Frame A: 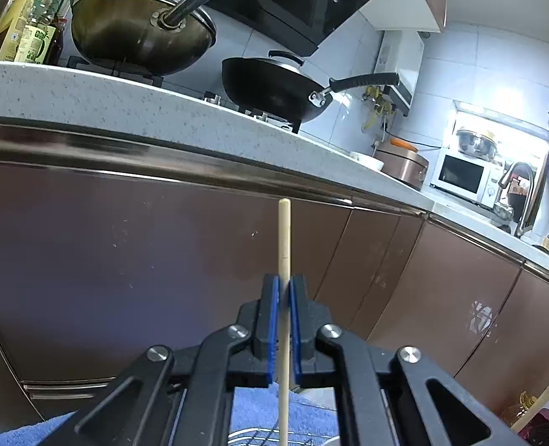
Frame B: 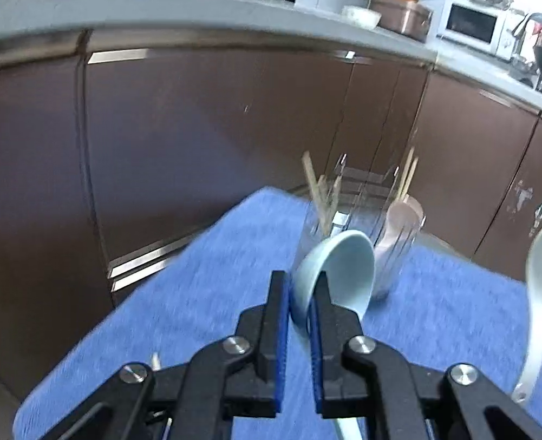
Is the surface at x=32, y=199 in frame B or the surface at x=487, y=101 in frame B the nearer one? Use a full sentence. From the camera's viewpoint, the closer of the surface at x=32, y=199 in frame B and the surface at x=487, y=101 in frame B is the surface at x=32, y=199 in frame B.
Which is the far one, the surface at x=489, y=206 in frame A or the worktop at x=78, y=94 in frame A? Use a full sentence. Of the surface at x=489, y=206 in frame A and the worktop at x=78, y=94 in frame A, the camera is farther from the surface at x=489, y=206 in frame A.
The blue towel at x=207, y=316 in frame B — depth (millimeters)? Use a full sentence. The z-distance from the camera to the blue towel at x=207, y=316 in frame B is 384mm.
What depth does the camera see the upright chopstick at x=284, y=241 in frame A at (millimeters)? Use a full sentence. The scene depth at the upright chopstick at x=284, y=241 in frame A is 129mm.
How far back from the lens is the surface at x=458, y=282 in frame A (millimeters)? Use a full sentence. Seen from the camera, the surface at x=458, y=282 in frame A lies at a depth of 770mm.
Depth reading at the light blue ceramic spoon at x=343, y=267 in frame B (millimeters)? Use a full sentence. The light blue ceramic spoon at x=343, y=267 in frame B appears at a camera distance of 131mm.
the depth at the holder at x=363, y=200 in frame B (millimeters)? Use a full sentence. As far as I can tell, the holder at x=363, y=200 in frame B is 405mm from the camera.
